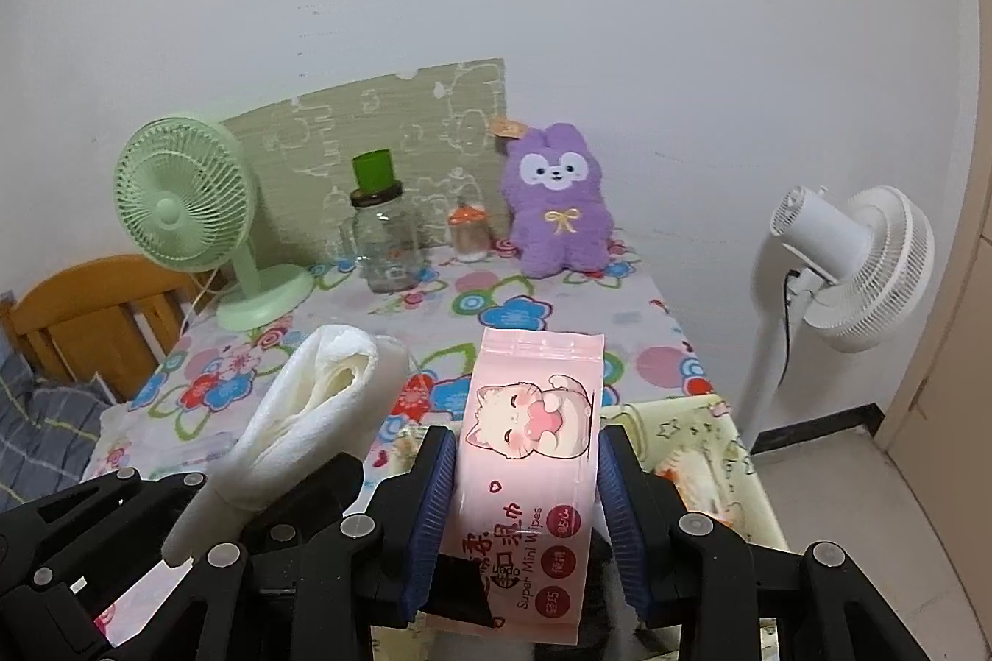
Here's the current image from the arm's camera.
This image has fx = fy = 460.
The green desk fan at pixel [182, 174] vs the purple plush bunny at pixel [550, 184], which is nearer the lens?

The green desk fan is closer to the camera.

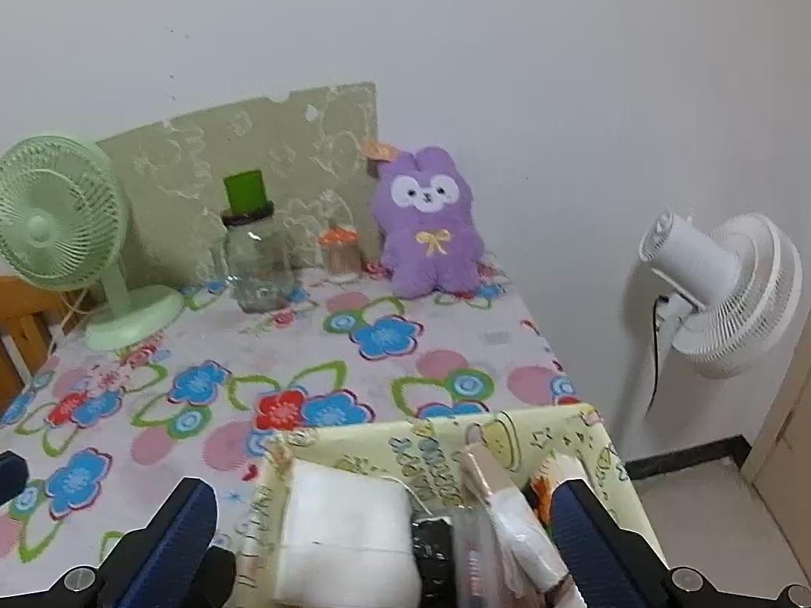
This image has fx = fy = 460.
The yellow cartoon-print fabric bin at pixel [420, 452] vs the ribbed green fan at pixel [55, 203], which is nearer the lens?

The yellow cartoon-print fabric bin is closer to the camera.

